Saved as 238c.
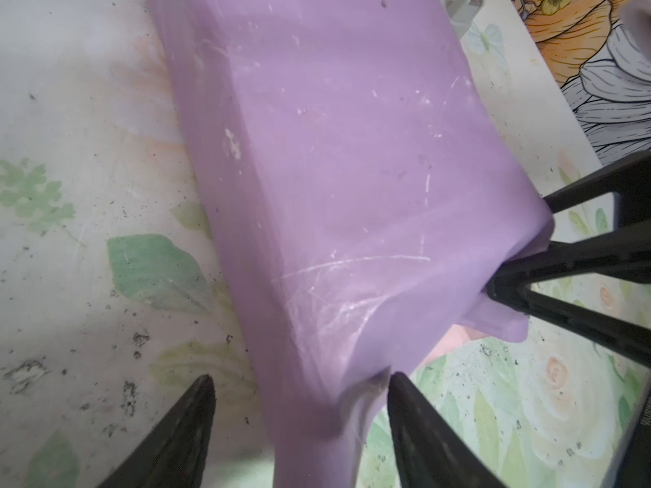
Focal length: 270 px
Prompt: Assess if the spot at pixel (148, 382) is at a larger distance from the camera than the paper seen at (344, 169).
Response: Yes.

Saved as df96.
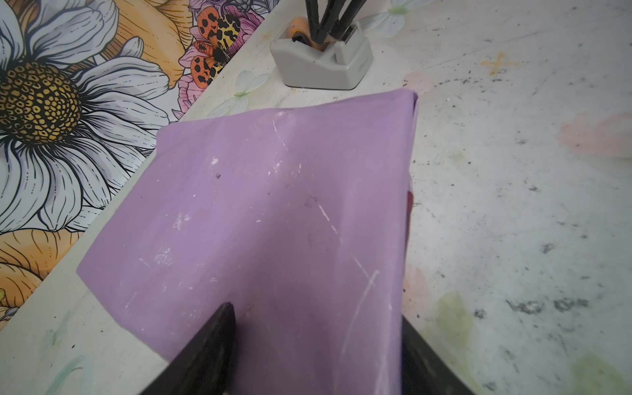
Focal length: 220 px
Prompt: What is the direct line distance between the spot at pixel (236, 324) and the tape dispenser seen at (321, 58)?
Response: 0.246 m.

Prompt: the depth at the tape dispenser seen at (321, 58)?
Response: 0.245 m.

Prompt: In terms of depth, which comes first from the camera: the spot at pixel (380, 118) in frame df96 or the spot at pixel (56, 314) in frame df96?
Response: The spot at pixel (380, 118) in frame df96.

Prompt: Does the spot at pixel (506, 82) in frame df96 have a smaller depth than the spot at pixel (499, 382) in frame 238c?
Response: Yes.

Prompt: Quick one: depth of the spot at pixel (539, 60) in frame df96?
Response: 0.176 m.

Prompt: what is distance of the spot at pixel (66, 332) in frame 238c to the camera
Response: 0.104 m.

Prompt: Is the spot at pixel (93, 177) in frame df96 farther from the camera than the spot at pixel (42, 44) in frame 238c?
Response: Yes.

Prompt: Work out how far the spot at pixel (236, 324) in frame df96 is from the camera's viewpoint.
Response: 0.093 m.

